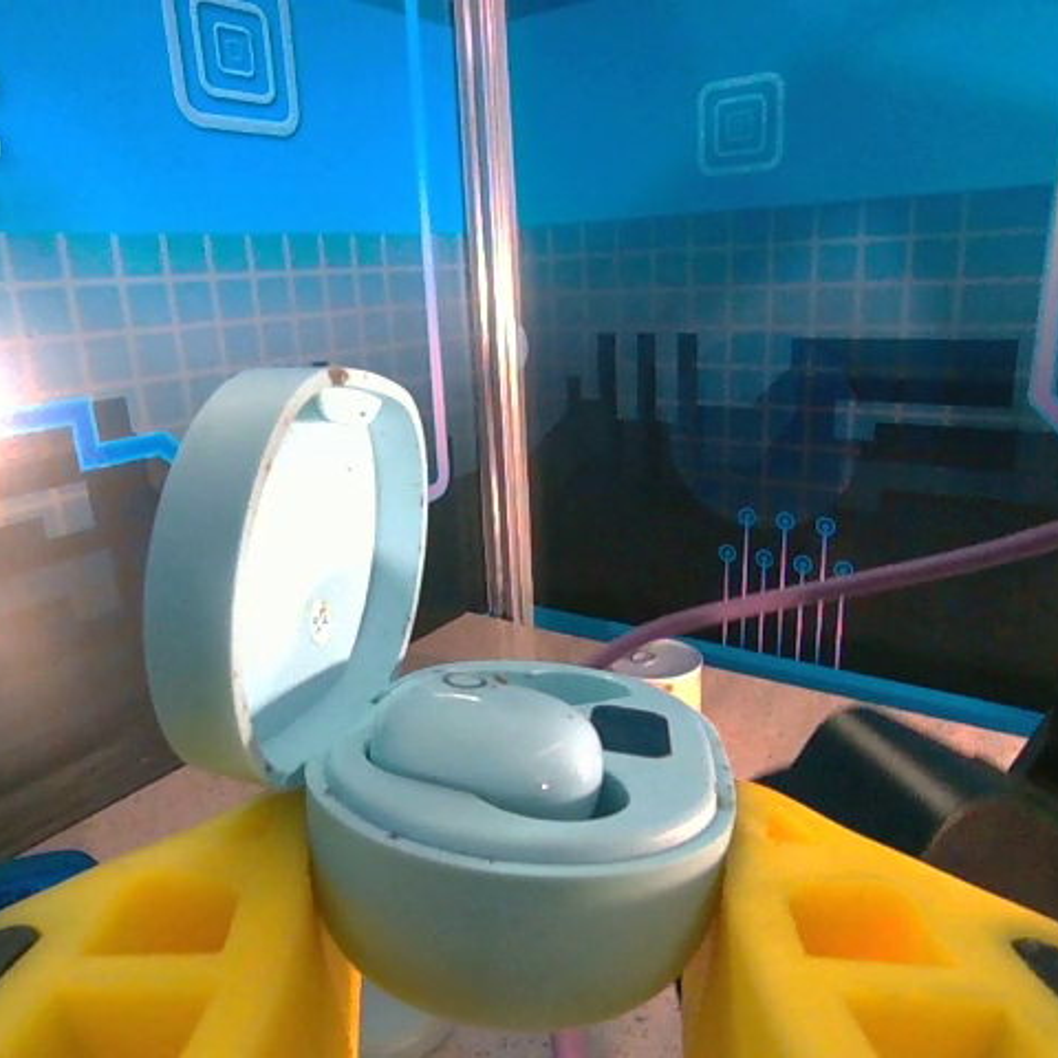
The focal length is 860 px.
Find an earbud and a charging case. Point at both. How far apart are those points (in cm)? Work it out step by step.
Earbud: at (470, 732), depth ≈ 7.4 cm
Charging case: at (499, 915), depth ≈ 6.2 cm
Difference in the image plane ≈ 1.1 cm
Depth difference = 7.4 - 6.2 = 1.2 cm
Total distance = √(difference in the image plane² + depth difference²) = √(1.1² + 1.2²) = 1.6 cm
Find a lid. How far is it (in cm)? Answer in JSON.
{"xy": [283, 571], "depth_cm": 8.4}
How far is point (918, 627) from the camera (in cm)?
74.7
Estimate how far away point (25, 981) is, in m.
0.056
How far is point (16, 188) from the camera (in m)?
0.535
